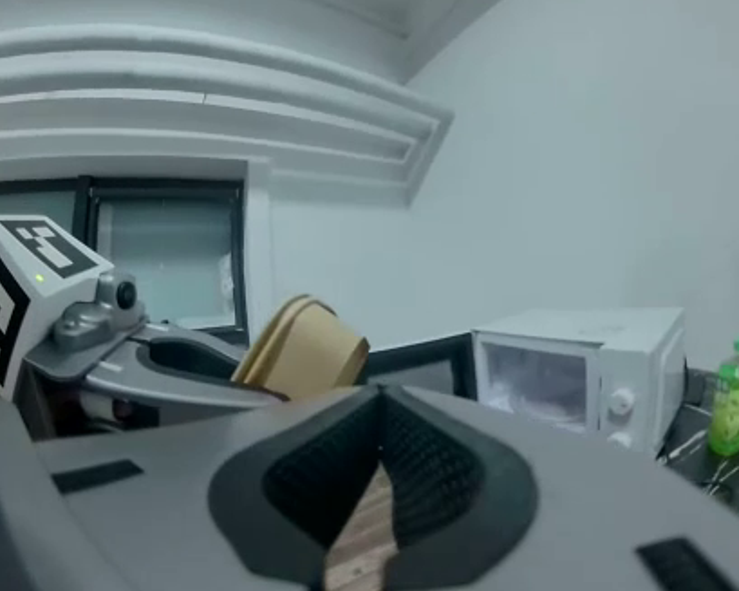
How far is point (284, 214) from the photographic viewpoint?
1.367 meters

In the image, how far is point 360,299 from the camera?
1572 mm

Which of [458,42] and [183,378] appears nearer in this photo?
[183,378]

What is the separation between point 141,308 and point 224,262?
1.451 m

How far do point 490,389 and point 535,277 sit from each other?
0.649 metres

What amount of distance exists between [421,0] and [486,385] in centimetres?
260.2

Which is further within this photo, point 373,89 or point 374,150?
point 374,150

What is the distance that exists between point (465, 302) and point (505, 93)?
1.106 meters

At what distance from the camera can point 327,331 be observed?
0.553 ft

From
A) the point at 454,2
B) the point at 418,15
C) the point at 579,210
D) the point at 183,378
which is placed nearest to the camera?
the point at 183,378

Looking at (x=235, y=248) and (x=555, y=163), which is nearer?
(x=555, y=163)

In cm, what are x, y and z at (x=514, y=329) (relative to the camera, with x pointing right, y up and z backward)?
(33.9, -8.9, -60.0)

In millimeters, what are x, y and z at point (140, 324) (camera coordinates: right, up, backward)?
(-158, -25, -161)

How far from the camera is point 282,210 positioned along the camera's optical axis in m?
1.361

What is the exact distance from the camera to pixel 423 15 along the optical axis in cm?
139.2

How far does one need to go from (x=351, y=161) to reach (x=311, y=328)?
1.630m

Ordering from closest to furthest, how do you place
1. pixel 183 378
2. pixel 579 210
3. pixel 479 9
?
pixel 183 378
pixel 579 210
pixel 479 9

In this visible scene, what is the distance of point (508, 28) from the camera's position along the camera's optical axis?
853mm

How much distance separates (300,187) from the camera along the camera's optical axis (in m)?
1.406

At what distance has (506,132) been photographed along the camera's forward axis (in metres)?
1.043

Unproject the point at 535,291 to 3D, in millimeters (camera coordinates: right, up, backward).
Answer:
(726, -2, -1080)

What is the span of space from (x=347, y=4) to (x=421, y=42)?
0.662m

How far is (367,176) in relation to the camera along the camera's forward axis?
1.608m
